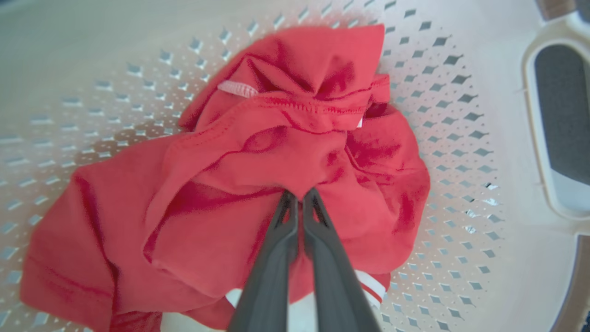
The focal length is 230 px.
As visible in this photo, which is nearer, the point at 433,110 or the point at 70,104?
the point at 70,104

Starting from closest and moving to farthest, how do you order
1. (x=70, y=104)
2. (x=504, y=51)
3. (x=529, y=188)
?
(x=70, y=104) → (x=504, y=51) → (x=529, y=188)

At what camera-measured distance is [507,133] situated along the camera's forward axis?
12.6cm

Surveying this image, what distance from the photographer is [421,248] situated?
195 mm

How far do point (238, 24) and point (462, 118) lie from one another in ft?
0.47

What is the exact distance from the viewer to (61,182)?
0.12m

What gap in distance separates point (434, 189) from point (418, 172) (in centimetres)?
2.8

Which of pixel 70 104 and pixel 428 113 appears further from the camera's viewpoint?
pixel 428 113

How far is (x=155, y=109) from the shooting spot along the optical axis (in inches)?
4.91

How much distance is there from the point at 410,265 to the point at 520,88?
150 millimetres

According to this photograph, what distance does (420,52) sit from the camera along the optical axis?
0.13 metres

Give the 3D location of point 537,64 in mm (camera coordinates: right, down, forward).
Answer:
(120, -55, 103)

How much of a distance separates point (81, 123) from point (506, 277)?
10.28 inches

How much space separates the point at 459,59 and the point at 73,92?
0.19 meters

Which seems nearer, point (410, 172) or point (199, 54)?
point (199, 54)

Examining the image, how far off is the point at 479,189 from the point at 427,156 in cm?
4.1

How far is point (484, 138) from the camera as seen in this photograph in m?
0.14

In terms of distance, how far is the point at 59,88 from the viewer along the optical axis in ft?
0.25

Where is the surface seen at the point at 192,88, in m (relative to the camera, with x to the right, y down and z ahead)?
(-0.058, -0.050, 0.127)

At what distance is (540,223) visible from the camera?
12.9cm

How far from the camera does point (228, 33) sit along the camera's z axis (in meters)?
0.10

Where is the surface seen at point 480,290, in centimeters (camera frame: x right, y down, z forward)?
(12.9, 8.0, 15.0)

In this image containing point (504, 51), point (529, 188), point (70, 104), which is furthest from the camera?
point (529, 188)
